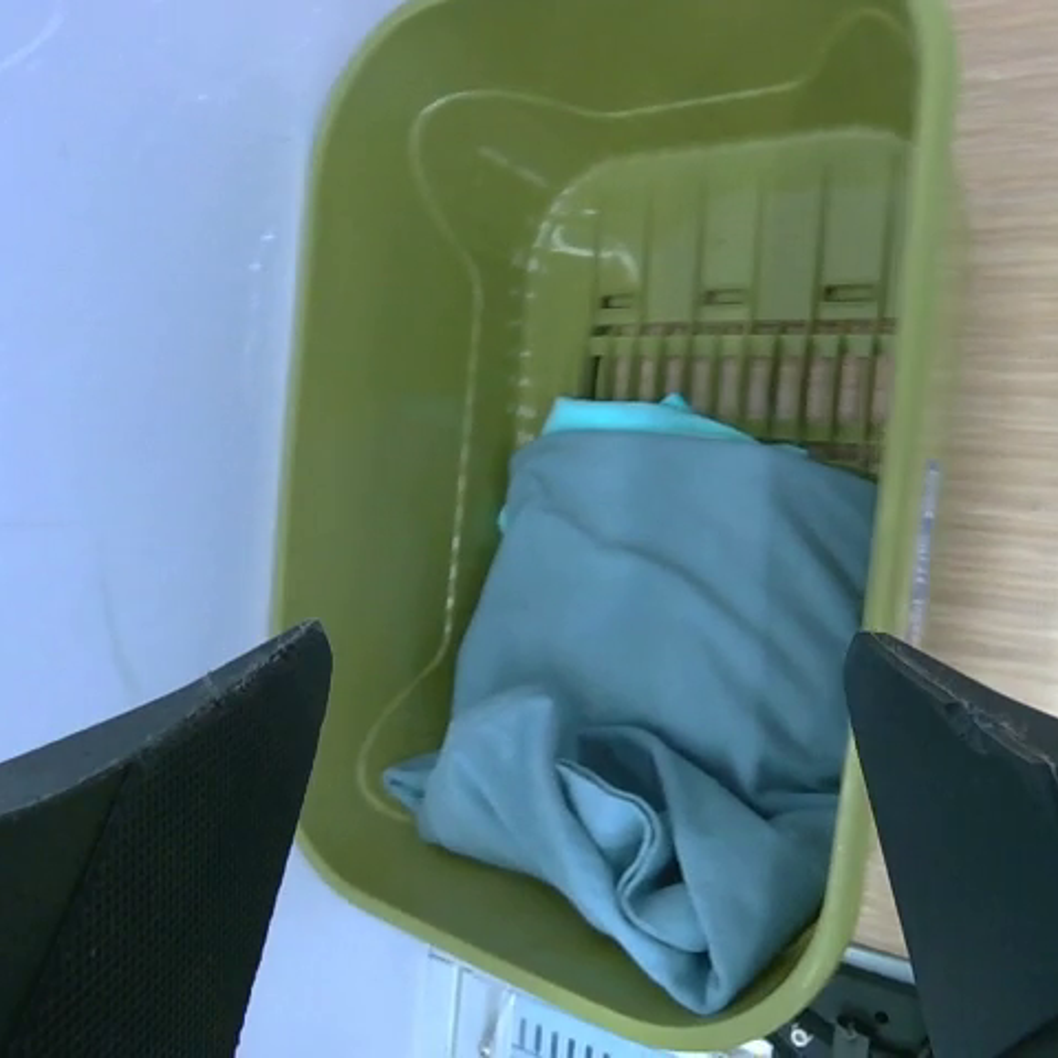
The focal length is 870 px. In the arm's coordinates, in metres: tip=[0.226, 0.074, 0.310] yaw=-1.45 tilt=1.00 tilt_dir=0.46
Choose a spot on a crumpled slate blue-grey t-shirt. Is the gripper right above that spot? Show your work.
Crumpled slate blue-grey t-shirt: pixel (668, 662)
Going straight down, the gripper lands at: (861, 594)
Gap right in the image ~ -0.080 m
Gap up in the image ~ -0.030 m
Image right, in the arm's axes = (cos(yaw), sin(yaw)) = (cos(-1.45), sin(-1.45)) = (0.121, -0.993)
Image up, in the arm's axes = (-sin(yaw), cos(yaw)) = (0.993, 0.121)
Move = gap right * image right + gap up * image up = -0.080 * (0.121, -0.993) + (-0.030) * (0.993, 0.121) = (-0.039, 0.076) m
New position = tip + move = (0.226, 0.074) + (-0.039, 0.076) = (0.187, 0.150) m
Length of the move = sqrt((-0.039)**2 + 0.076**2) = 0.085 m
Lined up (within 0.02 m)? 0.085 >= 0.02, so no
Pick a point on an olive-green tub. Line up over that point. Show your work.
Olive-green tub: pixel (360, 397)
Going straight down, the gripper lands at: (861, 594)
Gap right in the image ~ -0.214 m
Gap up in the image ~ 0.090 m
Image right, in the arm's axes = (cos(yaw), sin(yaw)) = (cos(-1.45), sin(-1.45)) = (0.121, -0.993)
Image up, in the arm's axes = (-sin(yaw), cos(yaw)) = (0.993, 0.121)
Move = gap right * image right + gap up * image up = -0.214 * (0.121, -0.993) + 0.090 * (0.993, 0.121) = (0.063, 0.223) m
New position = tip + move = (0.226, 0.074) + (0.063, 0.223) = (0.289, 0.297) m
Length of the move = sqrt(0.063**2 + 0.223**2) = 0.232 m
Already lined up (within 0.02 m)? 0.232 >= 0.02, so no
